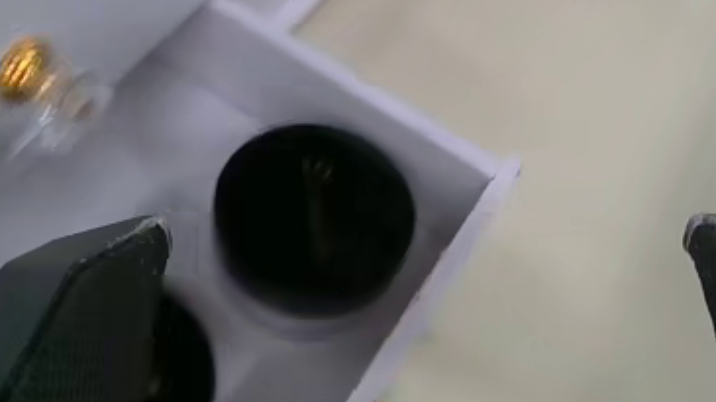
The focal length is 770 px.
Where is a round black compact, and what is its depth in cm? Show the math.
Pixel: (279, 234)
Endpoints: (214, 221), (414, 221)
Size in the image = 414 - 214 = 200 px
Real size ~ 5.1 cm
Depth = focal length * real size / size in the image = 770 * 5.1 / 200 = 19.6 cm
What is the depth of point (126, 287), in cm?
8.4
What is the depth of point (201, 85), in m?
0.24
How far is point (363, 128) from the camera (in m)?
0.22
